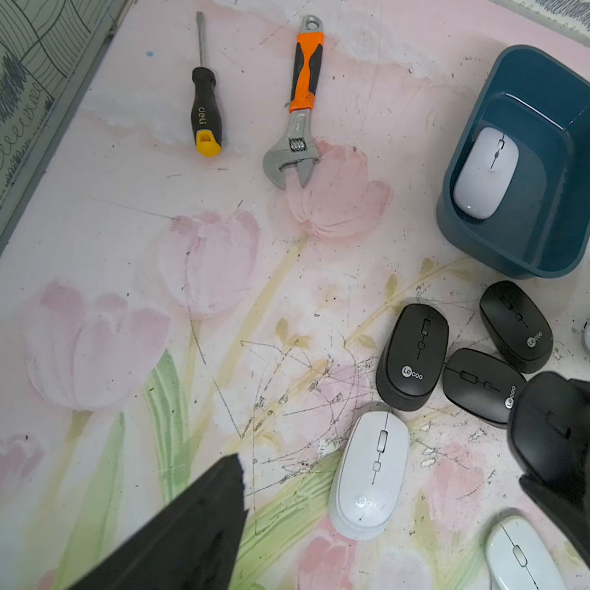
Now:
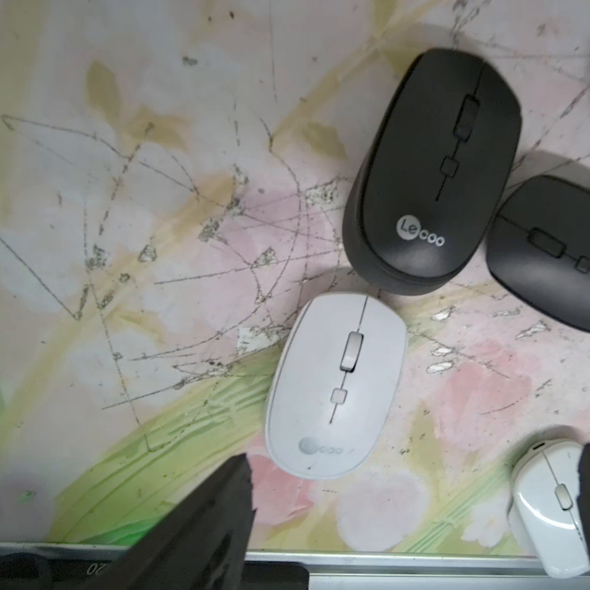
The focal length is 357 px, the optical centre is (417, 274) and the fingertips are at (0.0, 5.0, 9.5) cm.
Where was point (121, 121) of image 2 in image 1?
[286, 339]
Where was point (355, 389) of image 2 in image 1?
[385, 462]
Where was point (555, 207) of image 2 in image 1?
[469, 360]
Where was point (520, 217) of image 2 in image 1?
[455, 367]
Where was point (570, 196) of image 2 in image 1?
[476, 356]
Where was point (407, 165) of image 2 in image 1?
[404, 345]
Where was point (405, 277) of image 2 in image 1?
[407, 396]
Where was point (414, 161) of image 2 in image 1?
[407, 344]
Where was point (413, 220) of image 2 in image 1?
[408, 368]
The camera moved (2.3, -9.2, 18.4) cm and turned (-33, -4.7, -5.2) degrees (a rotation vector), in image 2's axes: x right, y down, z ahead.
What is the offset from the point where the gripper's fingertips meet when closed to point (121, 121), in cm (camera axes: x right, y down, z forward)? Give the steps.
In image 1: (286, 339)
Lens distortion: small
Corrected for the turn = (286, 339) rotated by (33, 4.7, 5.2) degrees = (315, 114)
Shift in x = 315 − 121 = 194 px
Pixels from centre = 315 − 417 = -102 px
Depth = (focal length × move right − pixels from centre × move ahead) / shift = (357 × 2.3 − (-102) × 18.4) / 194 = (821.1 − (-1876.8)) / 194 = 2697.9 / 194 = 13.9 cm
Right of the camera ≈ -11.5 cm
Down from the camera ≈ -5.6 cm
From the fingertips = (right, down, depth) − fingertips = (-11.5, -5.6, 13.9) − (0.0, 5.0, 9.5) = (-11.5, -10.6, 4.4) cm
Between the fingers? no
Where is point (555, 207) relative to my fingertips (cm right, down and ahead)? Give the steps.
In image 1: (469, 360)
Lens distortion: small, but non-square pixels can throw off triangulation
Estimated depth ≈ 16.0 cm
Right of the camera ≈ 6.2 cm
Down from the camera ≈ -2.8 cm
From the fingertips = (right, down, depth) − fingertips = (6.2, -2.8, 16.0) − (0.0, 5.0, 9.5) = (6.2, -7.8, 6.5) cm
Between the fingers? no
